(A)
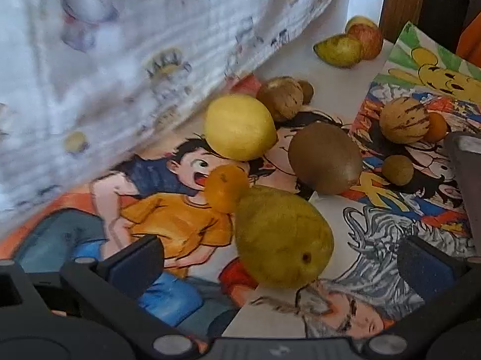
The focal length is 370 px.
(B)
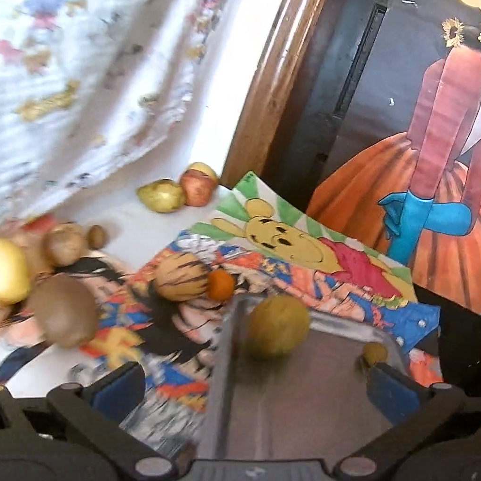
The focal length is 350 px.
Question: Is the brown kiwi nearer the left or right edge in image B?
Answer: left

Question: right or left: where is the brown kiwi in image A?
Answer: right

